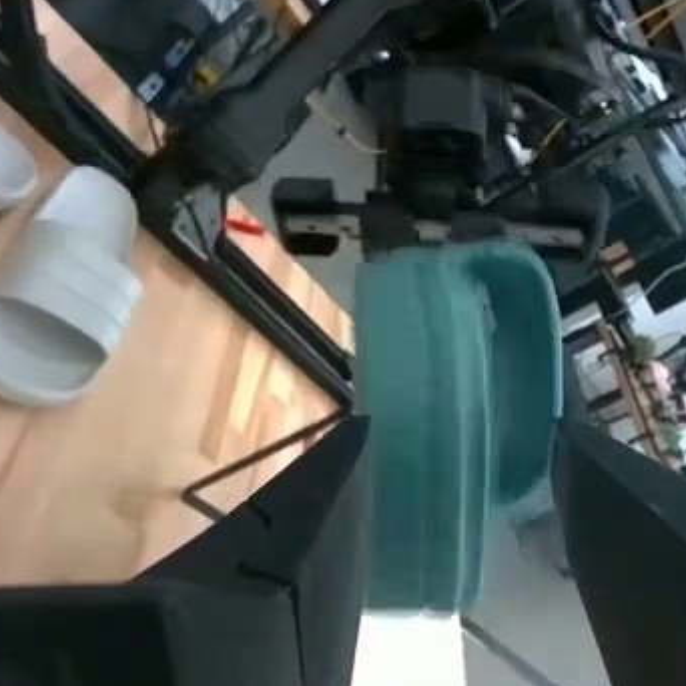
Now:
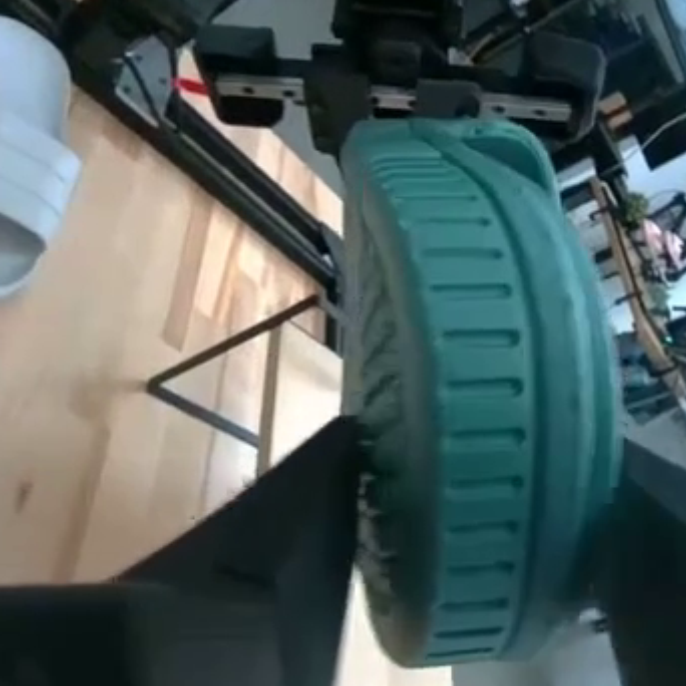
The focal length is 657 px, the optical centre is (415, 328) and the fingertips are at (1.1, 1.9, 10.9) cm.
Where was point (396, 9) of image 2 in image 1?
[435, 158]
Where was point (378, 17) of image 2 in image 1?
[419, 166]
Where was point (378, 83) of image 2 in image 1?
[419, 217]
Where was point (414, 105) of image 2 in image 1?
[449, 234]
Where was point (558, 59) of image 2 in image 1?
[570, 194]
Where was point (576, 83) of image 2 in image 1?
[587, 213]
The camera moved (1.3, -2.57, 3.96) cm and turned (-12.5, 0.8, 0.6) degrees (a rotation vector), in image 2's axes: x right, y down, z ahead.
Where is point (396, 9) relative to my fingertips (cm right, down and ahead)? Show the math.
Same point in image 1: (435, 158)
Lens distortion: small
Corrected for the turn = (435, 158) rotated by (12.5, -0.8, -0.6) degrees = (424, -7)
Parallax in x = 424 - 396 = 28 px
Pixels from centre = 424 - 415 = 9 px
Depth = (focal length · move right - pixels from centre · move ahead) / parallax = (657 · 1.3 - 9 · 3.96) / 28 = (854.1 - 35.64) / 28 = 818.46 / 28 = 29.2 cm
Right of the camera = (x - centre x) · depth / focal length = (396 - 415) · 29.2 / 657 = -0.8 cm
Down from the camera = (y - centre y) · depth / focal length = (9 - 328) · 29.2 / 657 = -14.2 cm
Offset = (right, down, depth) - fingertips = (-0.8, -14.2, 29.2) - (1.1, 1.9, 10.9) = (-1.9, -16.1, 18.3) cm
If I closed now, would that point be between the fingertips? no
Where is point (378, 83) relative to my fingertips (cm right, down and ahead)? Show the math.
Same point in image 1: (419, 217)
Lens distortion: small
Corrected for the turn = (419, 217) rotated by (12.5, -0.8, -0.6) degrees = (408, 61)
Parallax in x = 408 - 378 = 30 px
Pixels from centre = 408 - 415 = -7 px
Depth = (focal length · move right - pixels from centre · move ahead) / parallax = (657 · 1.3 - (-7) · 3.96) / 30 = (854.1 - (-27.72)) / 30 = 881.82 / 30 = 29.4 cm
Right of the camera = (x - centre x) · depth / focal length = (378 - 415) · 29.4 / 657 = -1.7 cm
Down from the camera = (y - centre y) · depth / focal length = (83 - 328) · 29.4 / 657 = -11.0 cm
Offset = (right, down, depth) - fingertips = (-1.7, -11.0, 29.4) - (1.1, 1.9, 10.9) = (-2.8, -12.9, 18.5) cm
If I closed now, would that point be between the fingertips? no
